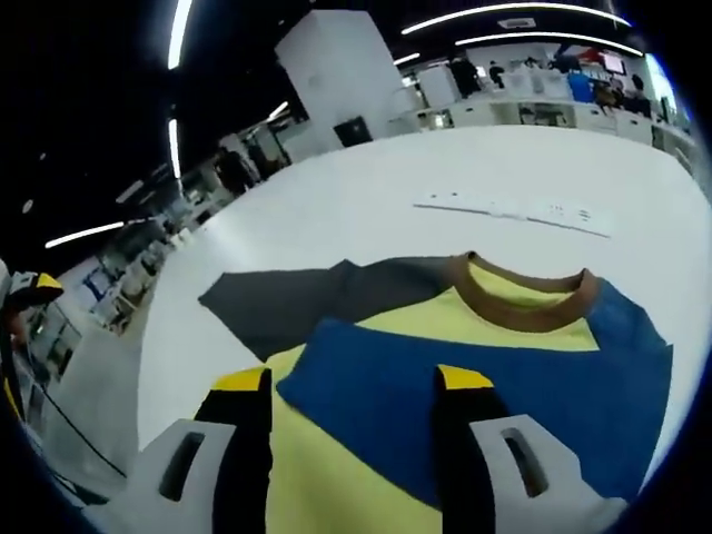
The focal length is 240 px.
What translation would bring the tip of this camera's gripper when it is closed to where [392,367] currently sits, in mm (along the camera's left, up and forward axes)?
(-18, -17, 30)

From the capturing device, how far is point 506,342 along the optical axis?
0.131 m

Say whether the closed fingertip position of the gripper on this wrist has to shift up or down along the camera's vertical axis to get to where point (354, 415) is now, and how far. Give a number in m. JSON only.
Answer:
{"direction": "down", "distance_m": 0.046}

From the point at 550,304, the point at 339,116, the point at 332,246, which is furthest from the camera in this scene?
the point at 339,116

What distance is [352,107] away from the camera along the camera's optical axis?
234.3 centimetres

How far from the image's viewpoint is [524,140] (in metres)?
0.403

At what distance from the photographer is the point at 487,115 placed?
1438 mm

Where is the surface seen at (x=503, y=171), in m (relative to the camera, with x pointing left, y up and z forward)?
(-0.262, 0.165, 0.321)

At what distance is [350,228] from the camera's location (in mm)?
366

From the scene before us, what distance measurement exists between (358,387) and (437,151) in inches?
22.71

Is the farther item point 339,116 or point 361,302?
point 339,116

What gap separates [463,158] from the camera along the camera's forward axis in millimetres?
429

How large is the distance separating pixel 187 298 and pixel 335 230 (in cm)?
39.1

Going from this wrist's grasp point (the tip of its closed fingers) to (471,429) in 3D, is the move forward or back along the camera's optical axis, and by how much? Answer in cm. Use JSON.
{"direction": "back", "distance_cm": 7.1}

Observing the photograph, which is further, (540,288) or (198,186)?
(198,186)

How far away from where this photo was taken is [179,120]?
2.877 metres

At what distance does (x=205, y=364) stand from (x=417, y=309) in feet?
0.884

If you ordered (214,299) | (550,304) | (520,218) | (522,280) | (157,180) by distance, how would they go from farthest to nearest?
(157,180)
(214,299)
(520,218)
(522,280)
(550,304)

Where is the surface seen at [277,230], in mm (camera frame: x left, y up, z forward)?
(171, 84, 520)

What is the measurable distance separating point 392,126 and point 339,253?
2748 mm

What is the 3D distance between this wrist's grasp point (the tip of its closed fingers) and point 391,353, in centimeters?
4.6

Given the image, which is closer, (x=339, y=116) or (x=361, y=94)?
(x=361, y=94)

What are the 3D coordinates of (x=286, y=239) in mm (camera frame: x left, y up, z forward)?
(127, 54, 446)

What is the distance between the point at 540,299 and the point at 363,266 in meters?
0.189

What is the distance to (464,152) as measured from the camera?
1.504 feet

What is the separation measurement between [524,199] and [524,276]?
0.151m

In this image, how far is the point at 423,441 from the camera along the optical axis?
0.107 m
